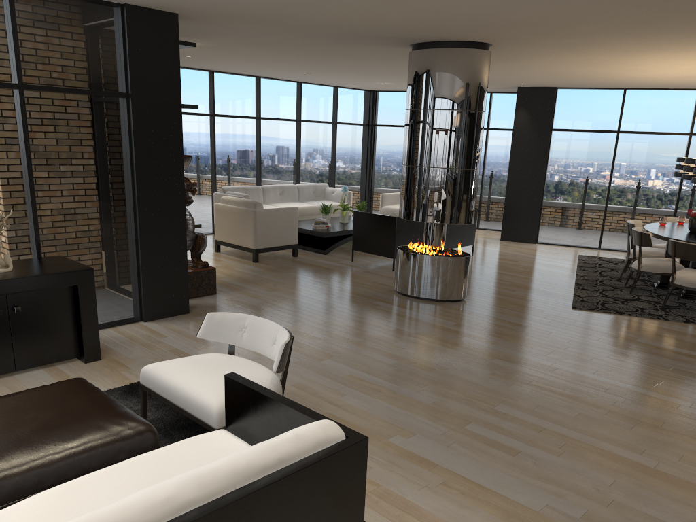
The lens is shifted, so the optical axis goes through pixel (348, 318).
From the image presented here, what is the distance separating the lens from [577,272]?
867 centimetres

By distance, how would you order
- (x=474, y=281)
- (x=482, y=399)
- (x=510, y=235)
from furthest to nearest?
(x=510, y=235), (x=474, y=281), (x=482, y=399)

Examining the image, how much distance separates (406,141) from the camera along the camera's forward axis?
6646mm

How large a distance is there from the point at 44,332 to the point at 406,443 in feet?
9.22

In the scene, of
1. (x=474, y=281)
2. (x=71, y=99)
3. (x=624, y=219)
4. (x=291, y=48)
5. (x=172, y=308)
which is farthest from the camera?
(x=624, y=219)

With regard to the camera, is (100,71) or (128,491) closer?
(128,491)

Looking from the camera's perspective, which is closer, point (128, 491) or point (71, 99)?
point (128, 491)

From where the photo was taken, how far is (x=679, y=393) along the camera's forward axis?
457 centimetres

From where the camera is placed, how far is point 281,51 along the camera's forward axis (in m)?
7.36

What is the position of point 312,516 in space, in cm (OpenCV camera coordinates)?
(-12, 66, 200)

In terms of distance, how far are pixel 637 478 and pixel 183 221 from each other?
14.4 ft

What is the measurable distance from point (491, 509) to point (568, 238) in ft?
29.5

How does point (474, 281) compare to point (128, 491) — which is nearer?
point (128, 491)

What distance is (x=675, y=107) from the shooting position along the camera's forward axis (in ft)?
32.4

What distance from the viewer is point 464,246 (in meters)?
9.52

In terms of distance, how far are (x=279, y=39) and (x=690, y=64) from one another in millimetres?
4808

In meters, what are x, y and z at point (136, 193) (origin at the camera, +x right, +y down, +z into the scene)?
(-1.89, -1.12, 5.36)

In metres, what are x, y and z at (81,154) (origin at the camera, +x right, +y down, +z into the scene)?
(-2.23, -1.37, 5.03)

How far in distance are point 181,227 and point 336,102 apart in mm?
7453

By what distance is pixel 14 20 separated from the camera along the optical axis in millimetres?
4419

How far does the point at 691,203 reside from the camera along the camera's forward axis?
10132 millimetres

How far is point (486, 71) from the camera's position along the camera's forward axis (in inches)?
244

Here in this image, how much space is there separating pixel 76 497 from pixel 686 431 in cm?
368
